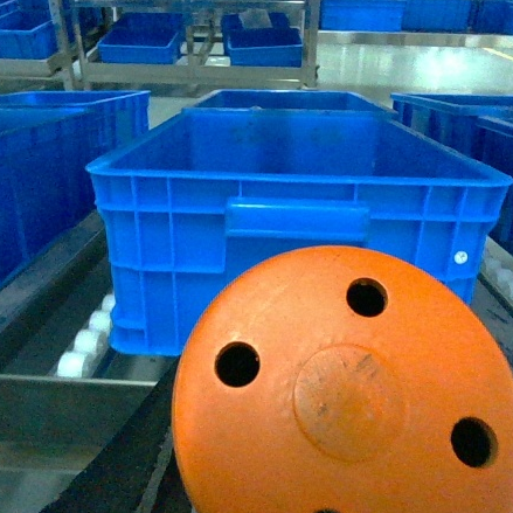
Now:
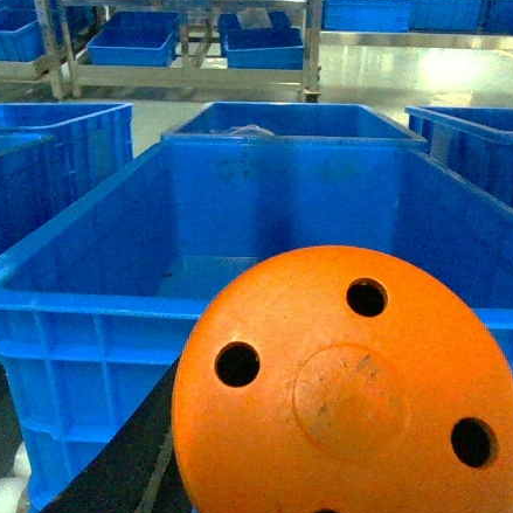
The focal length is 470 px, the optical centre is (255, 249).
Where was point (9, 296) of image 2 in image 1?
[115, 170]
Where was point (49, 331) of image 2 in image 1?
[138, 191]
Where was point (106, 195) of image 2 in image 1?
[152, 138]
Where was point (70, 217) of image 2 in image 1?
[132, 146]
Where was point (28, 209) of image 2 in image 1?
[76, 166]
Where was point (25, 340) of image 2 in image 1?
[121, 200]
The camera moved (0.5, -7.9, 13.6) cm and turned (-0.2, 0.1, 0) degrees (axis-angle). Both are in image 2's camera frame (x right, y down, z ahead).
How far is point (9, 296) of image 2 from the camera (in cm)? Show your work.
Same point in image 1: (115, 170)
Lens distortion: small
Without the rotation = (115, 170) rotated by (0.2, -0.1, 0) degrees = (114, 168)
Disparity in y = 168 − 296 = -128 px
Pixels from centre = 168 − 249 = -81 px
Depth = (focal length × move down − pixels from centre × move ahead) / disparity = (470 × (-7.9) − (-81) × 13.6) / (-128) = (-3713 − (-1101.6)) / (-128) = -2611.4 / (-128) = 20.4 cm
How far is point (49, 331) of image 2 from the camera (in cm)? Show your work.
Same point in image 1: (138, 191)
Lens distortion: small
Without the rotation = (138, 191) rotated by (0.2, -0.1, 0) degrees = (137, 189)
Disparity in y = 189 − 331 = -142 px
Pixels from centre = 189 − 249 = -60 px
Depth = (focal length × move down − pixels from centre × move ahead) / disparity = (470 × (-7.9) − (-60) × 13.6) / (-142) = (-3713 − (-816)) / (-142) = -2897 / (-142) = 20.4 cm
